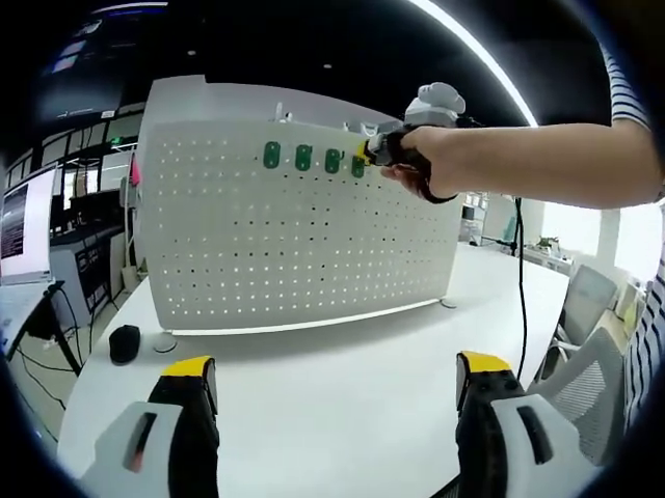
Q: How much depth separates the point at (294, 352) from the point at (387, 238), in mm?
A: 102 mm
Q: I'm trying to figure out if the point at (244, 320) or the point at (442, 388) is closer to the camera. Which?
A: the point at (442, 388)
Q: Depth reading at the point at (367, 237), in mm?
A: 426 mm
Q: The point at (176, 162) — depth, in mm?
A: 253 mm
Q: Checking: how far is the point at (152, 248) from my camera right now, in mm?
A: 270 mm
